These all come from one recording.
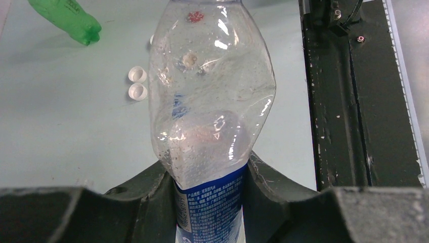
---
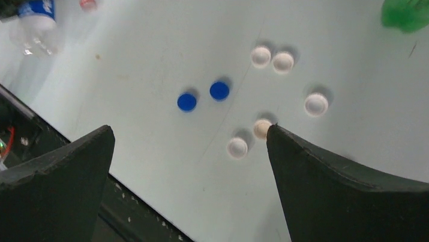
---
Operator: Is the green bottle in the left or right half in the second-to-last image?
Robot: left
